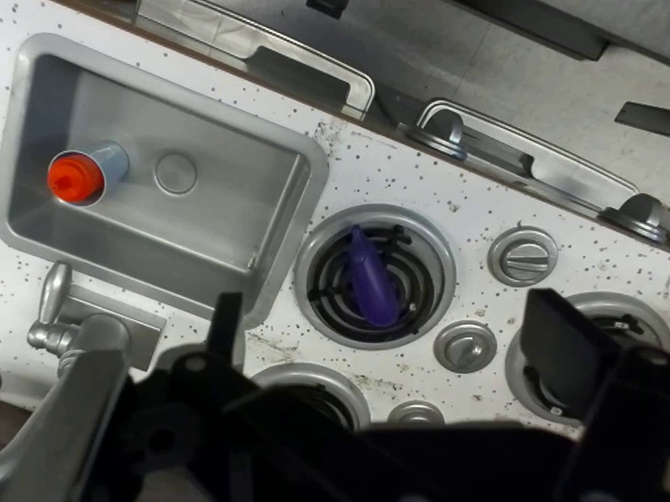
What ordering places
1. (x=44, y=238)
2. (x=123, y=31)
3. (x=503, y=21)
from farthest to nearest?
(x=503, y=21) → (x=44, y=238) → (x=123, y=31)

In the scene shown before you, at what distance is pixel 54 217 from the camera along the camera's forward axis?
0.464m

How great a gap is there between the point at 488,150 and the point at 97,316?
0.396m

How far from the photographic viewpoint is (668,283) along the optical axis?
44.3cm

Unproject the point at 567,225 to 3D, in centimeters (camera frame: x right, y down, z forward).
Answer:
(18.5, -2.0, 42.8)

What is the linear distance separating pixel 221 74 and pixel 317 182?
11.0cm

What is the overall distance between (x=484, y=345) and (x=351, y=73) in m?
0.288

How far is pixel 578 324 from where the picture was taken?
140mm

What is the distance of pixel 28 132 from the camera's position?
40.7 centimetres

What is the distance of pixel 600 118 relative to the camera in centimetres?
94.7

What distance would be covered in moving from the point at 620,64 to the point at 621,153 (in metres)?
0.157

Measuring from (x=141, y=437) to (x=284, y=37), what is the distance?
0.486m

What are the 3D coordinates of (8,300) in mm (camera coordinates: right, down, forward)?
(-309, 47, 470)

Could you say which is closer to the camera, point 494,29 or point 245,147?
point 245,147

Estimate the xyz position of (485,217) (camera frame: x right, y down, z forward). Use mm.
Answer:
(121, -27, 428)

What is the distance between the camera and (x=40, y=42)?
37.0cm

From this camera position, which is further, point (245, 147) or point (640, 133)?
point (640, 133)

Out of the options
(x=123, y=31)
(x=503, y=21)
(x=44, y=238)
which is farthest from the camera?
(x=503, y=21)

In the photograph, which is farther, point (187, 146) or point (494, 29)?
point (494, 29)

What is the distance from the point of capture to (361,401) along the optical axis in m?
0.503

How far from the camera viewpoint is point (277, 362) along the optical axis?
49.4 centimetres

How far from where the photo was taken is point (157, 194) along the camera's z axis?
1.626 ft

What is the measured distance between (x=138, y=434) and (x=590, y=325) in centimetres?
11.4
